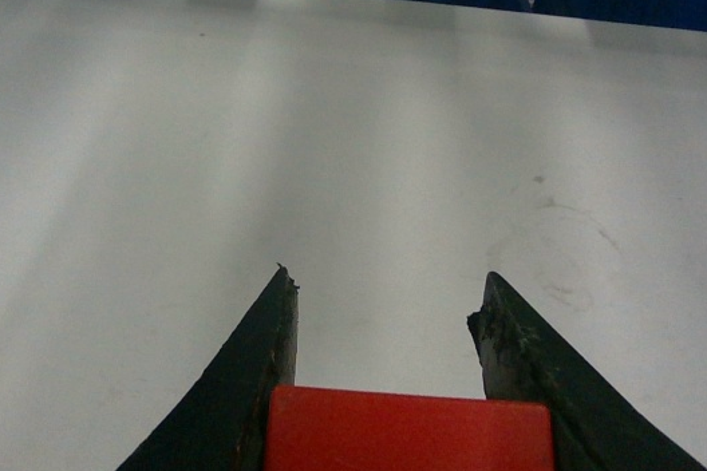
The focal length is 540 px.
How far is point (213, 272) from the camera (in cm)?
28.9
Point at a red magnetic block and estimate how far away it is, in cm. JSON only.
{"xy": [324, 434], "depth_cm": 6.5}
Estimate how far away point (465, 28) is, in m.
0.43
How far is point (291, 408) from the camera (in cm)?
6.7
